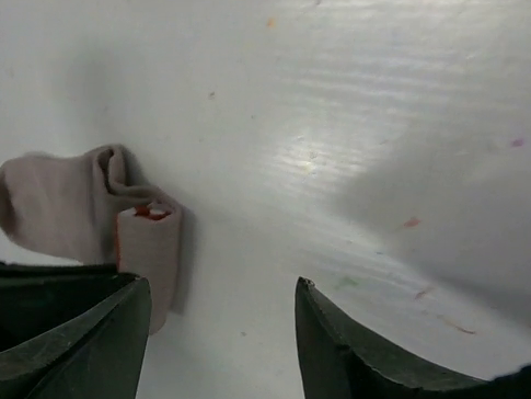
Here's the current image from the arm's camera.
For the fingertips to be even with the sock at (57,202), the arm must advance one hundred twenty-one millimetres.
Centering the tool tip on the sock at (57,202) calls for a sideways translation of one hundred sixteen millimetres left.
